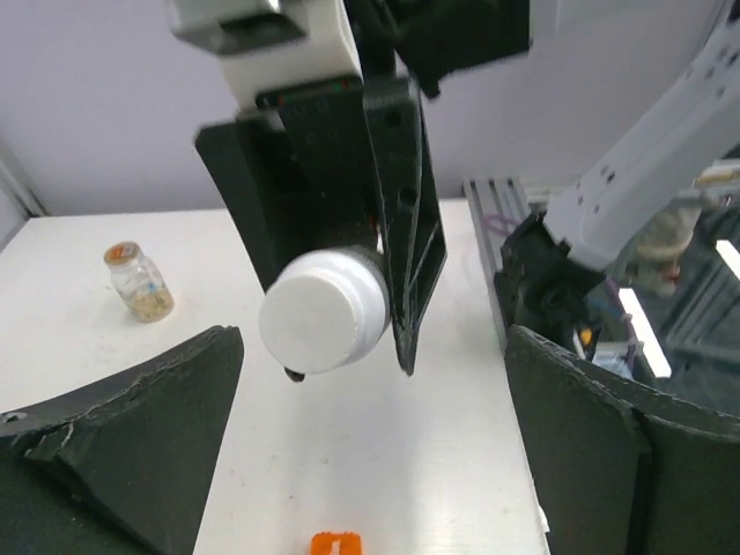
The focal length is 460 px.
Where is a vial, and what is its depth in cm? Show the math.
Pixel: (137, 280)
Edge pixels: (113, 245), (161, 317)
Apparent size = √((161 - 113)² + (317 - 245)²) = 87 px
Physical size ≈ 10.2 cm
Distance from the camera = focal length · physical size / apparent size = 460 · 10.2 / 87 = 53.9 cm
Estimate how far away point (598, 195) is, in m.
0.368
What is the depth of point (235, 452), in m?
0.435
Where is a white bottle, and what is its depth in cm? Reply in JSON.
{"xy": [325, 312], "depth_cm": 16.9}
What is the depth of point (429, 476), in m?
0.409
